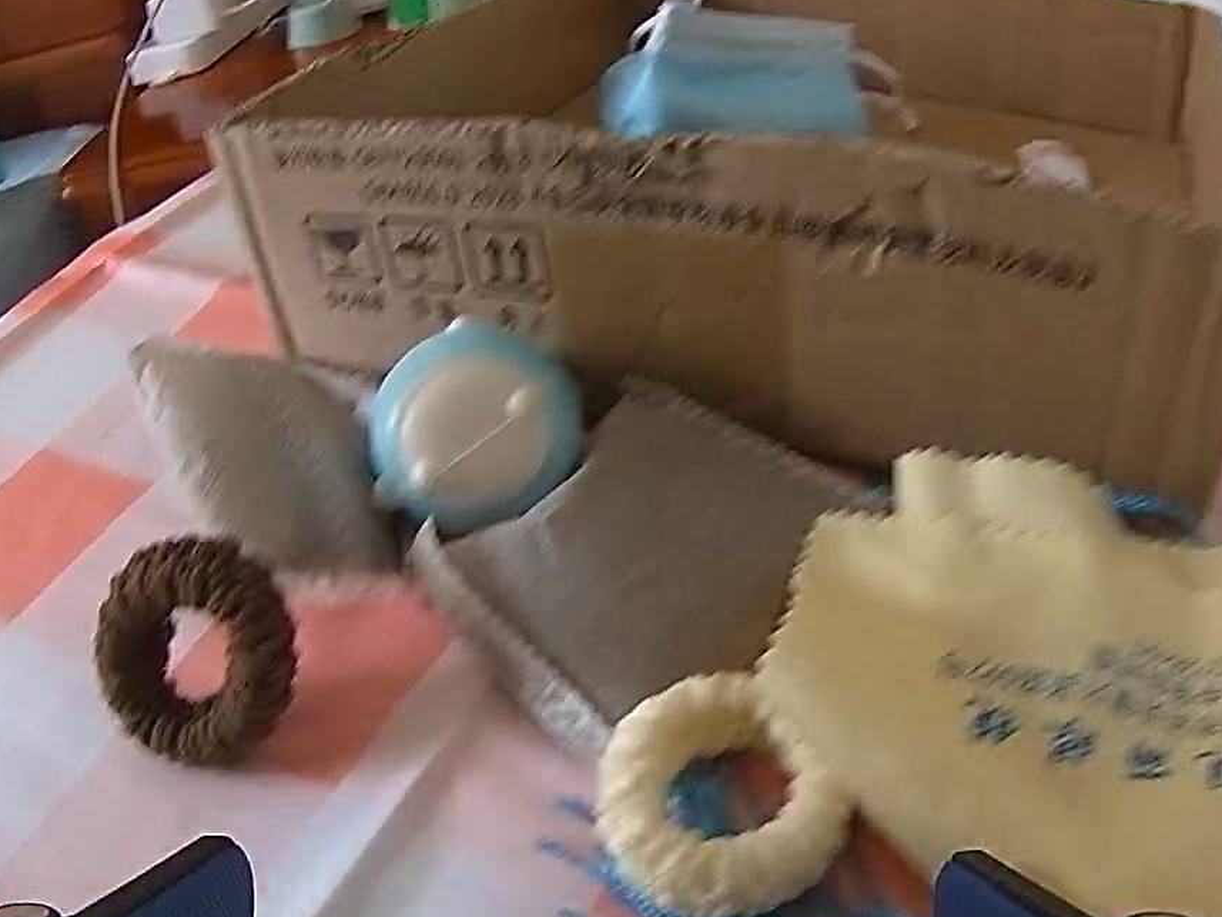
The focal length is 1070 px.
in the frame, does the blue round plush toy sit left or right of the cardboard box at (777, 301)? Answer: left
To move the yellow cloth at (1077, 686) onto the spot where the blue face mask at (730, 83) is, which way and how far in camera left/right, up/down and forward/back? Give it in mm. Positive means left and down and forward. Answer: (41, -170, 126)
Does the width of the blue round plush toy fall short of 80 mm? Reply YES or NO. Answer: YES
Is the cream scrunchie closer to the camera or farther from it than the blue face mask? Answer: closer
